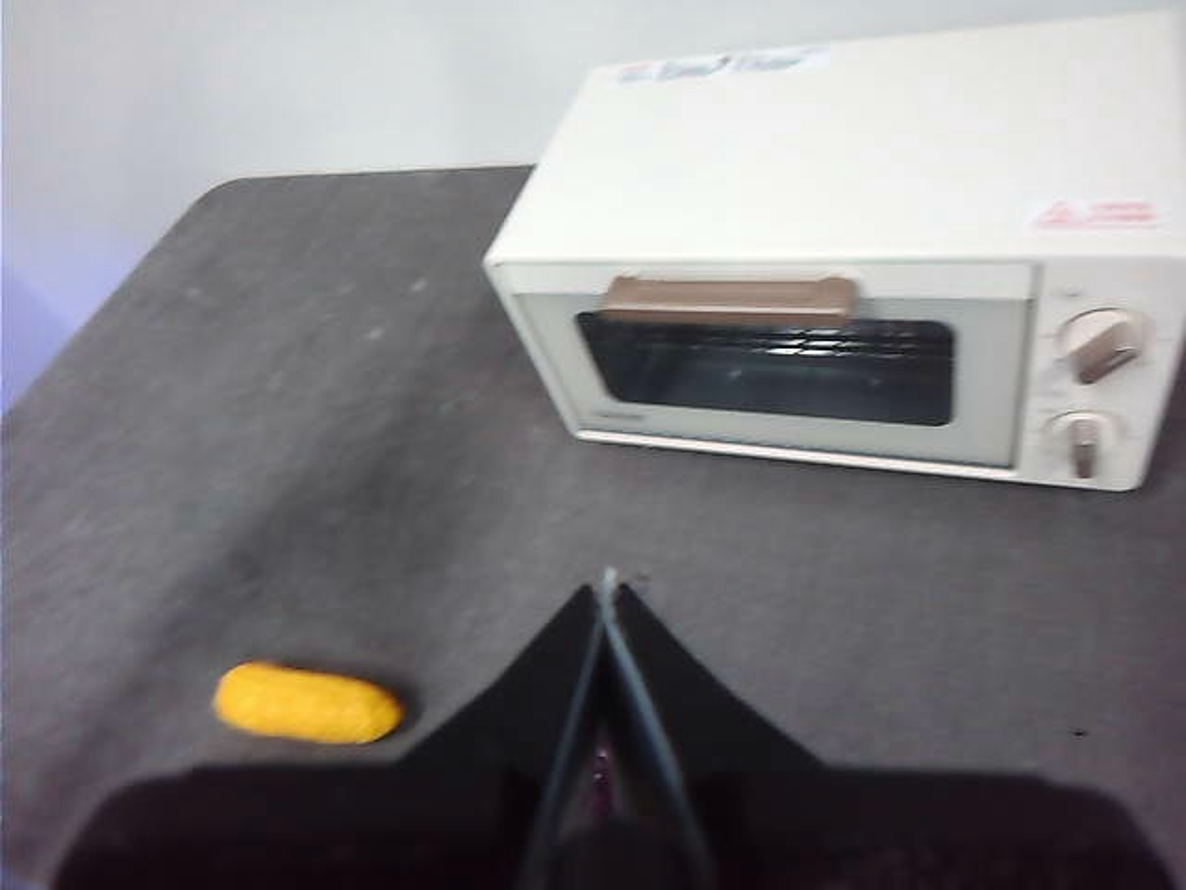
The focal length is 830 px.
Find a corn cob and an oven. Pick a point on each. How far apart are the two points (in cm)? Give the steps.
Corn cob: at (306, 701), depth: about 52.9 cm
Oven: at (844, 251), depth: about 41.4 cm
Difference across the image: about 40.0 cm
Depth difference = 52.9 - 41.4 = 11.5 cm
Straight-line distance = sqrt(difference across the image^2 + depth difference^2) = sqrt(40.0^2 + 11.5^2) = 41.6 cm
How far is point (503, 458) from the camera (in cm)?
66.7
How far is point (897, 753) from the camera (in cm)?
45.5
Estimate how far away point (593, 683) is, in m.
0.11
